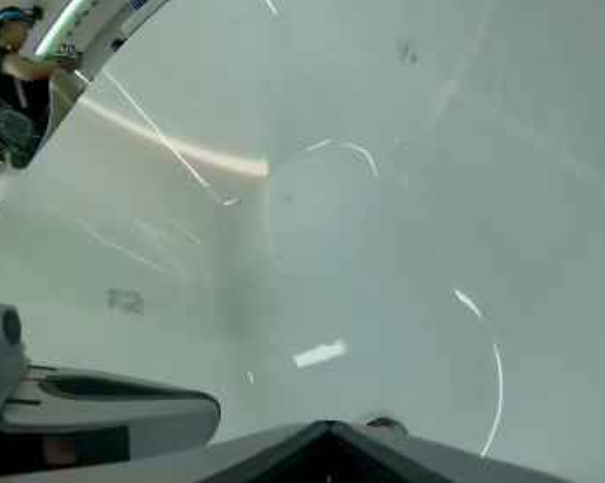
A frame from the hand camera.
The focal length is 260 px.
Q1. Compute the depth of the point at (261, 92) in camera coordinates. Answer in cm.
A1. Approximately 66 cm.

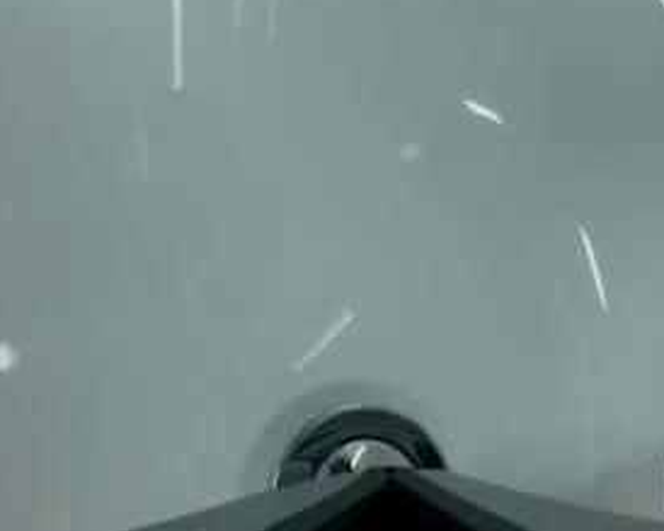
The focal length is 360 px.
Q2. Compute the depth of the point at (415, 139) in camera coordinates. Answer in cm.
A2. Approximately 18 cm.

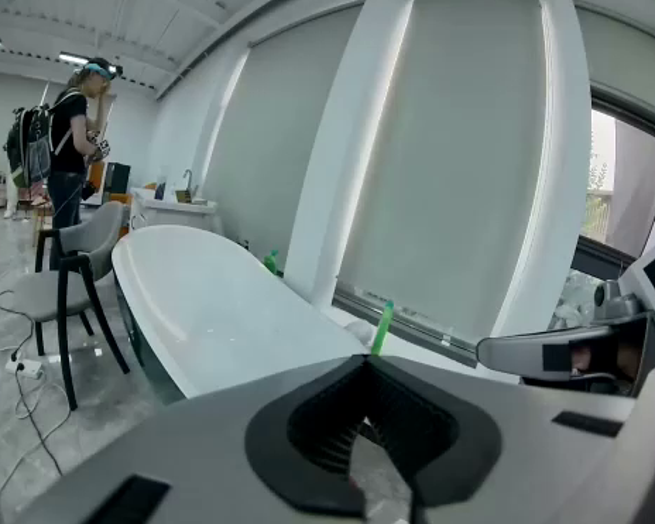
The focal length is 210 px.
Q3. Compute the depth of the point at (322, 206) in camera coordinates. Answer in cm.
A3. Approximately 92 cm.

